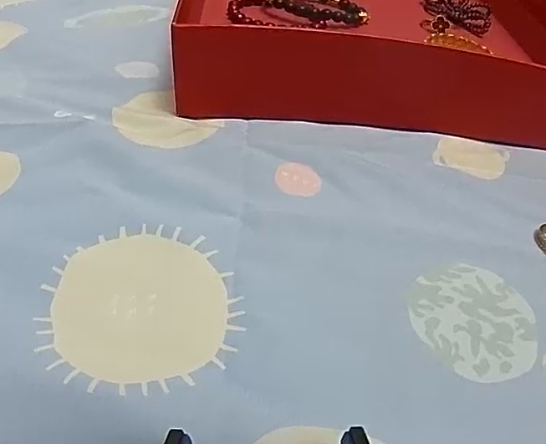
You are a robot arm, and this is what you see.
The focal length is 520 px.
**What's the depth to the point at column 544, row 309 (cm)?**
17.7 cm

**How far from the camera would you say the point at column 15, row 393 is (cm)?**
13.7 cm

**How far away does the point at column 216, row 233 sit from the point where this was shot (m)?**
0.187 m

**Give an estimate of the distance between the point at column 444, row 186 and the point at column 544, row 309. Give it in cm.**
7.1 cm

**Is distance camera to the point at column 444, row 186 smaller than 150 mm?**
Nope

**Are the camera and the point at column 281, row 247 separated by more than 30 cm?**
Nope

